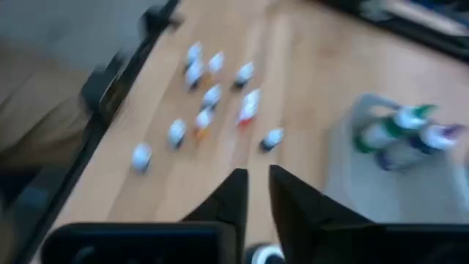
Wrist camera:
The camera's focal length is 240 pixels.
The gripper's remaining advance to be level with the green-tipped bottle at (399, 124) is 19.9 cm.
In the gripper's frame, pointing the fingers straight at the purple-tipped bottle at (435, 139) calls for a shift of 24.1 cm to the right and 5.6 cm down.
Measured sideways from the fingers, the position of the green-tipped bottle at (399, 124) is 20.4 cm to the right.
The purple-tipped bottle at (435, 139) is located 30.6 cm from the end effector's fingertips.
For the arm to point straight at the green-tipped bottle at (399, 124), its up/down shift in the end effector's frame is 4.2 cm down.
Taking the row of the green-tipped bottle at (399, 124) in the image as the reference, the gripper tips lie below it.
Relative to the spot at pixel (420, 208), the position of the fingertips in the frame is higher.
